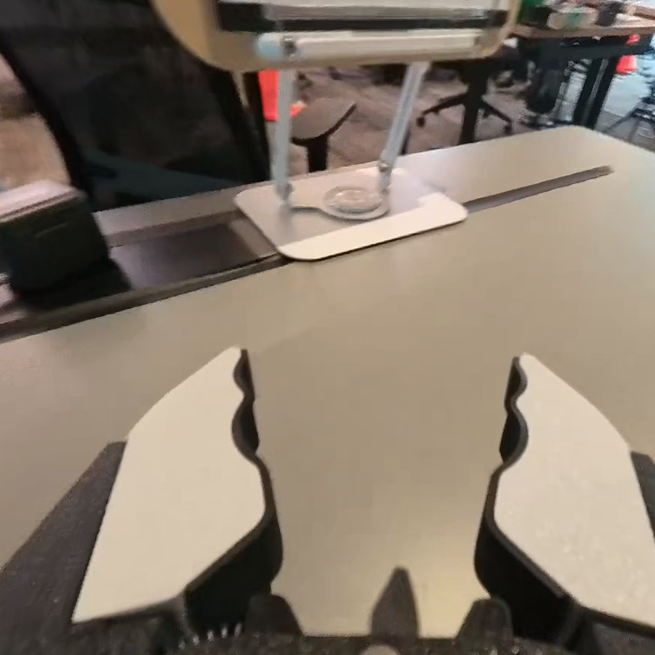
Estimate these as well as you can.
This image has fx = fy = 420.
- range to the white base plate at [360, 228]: 455 mm.
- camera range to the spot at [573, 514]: 64 mm.
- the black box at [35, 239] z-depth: 359 mm.
